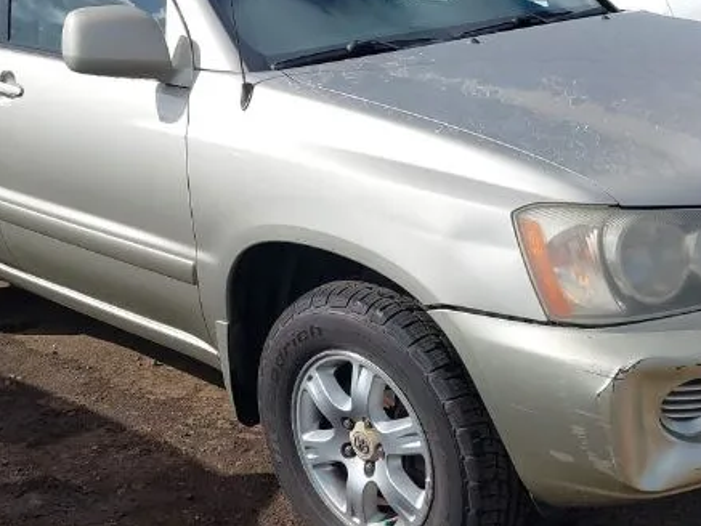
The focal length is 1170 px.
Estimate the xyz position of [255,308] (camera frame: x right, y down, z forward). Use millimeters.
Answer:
(-259, 125, 3246)

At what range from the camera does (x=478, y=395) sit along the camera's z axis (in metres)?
2.61

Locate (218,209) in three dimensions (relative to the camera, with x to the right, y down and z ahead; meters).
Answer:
(-0.34, -0.14, 3.08)

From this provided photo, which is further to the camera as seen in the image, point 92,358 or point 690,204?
point 92,358

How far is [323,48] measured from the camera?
3214mm

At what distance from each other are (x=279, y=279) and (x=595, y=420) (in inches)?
44.6

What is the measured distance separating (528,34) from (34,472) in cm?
205

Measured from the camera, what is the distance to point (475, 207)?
2.50m

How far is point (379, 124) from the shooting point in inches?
107

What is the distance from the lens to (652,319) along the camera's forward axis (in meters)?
2.41

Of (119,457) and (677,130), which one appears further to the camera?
(119,457)

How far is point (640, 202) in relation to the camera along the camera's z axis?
242 centimetres

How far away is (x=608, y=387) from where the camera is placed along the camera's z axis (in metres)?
2.34

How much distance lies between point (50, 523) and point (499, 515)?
146 centimetres

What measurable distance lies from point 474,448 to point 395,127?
2.47 ft

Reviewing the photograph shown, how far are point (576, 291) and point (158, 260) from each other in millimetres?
1399

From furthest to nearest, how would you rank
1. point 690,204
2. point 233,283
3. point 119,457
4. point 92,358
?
point 92,358 > point 119,457 > point 233,283 > point 690,204

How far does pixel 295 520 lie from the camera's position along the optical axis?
3345 millimetres

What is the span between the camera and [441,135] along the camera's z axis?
8.64ft

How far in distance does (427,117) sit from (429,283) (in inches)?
16.1

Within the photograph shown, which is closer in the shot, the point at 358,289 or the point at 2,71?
the point at 358,289

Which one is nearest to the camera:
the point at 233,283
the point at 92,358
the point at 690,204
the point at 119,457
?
the point at 690,204

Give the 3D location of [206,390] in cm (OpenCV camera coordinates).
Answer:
(-52, 46, 425)
